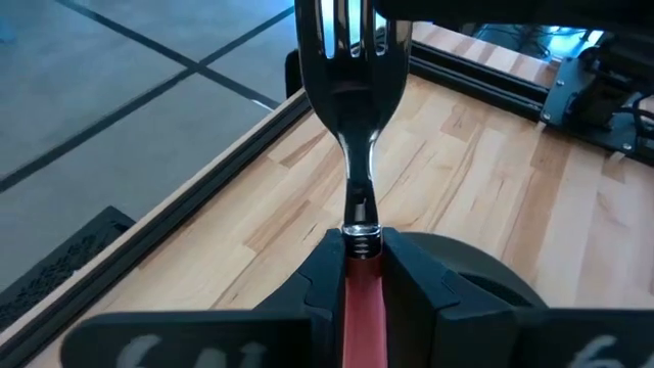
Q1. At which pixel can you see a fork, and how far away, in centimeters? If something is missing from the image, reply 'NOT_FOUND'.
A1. (x=353, y=112), 9 cm

